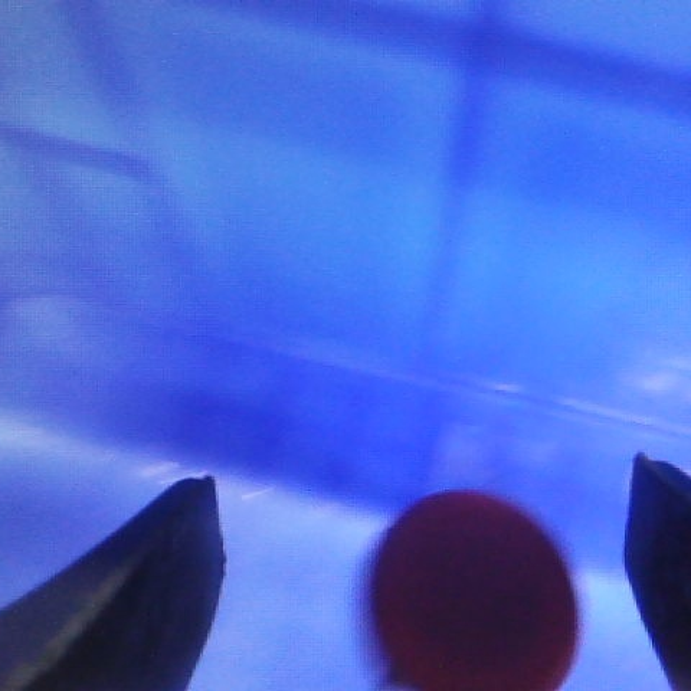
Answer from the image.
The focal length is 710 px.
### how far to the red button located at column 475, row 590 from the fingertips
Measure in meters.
0.017 meters

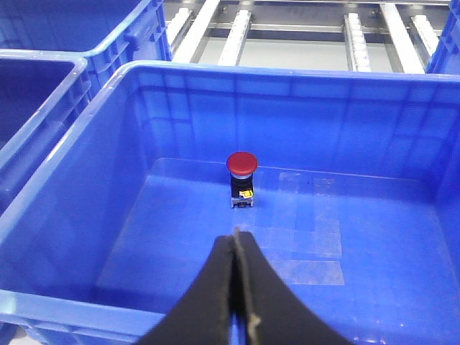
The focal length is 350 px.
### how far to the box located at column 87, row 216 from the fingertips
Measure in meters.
0.299 meters

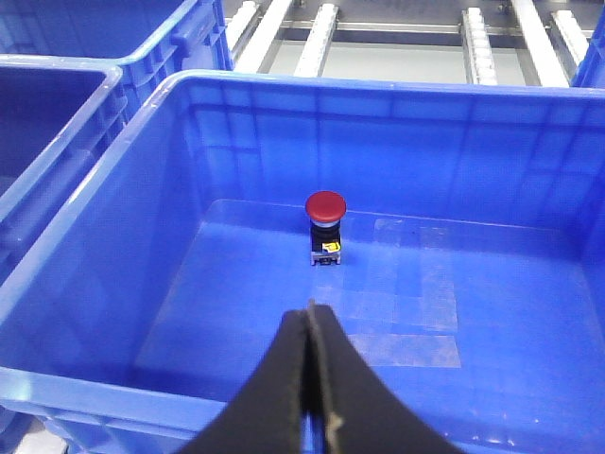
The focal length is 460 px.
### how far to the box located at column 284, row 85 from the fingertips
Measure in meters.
0.353 meters

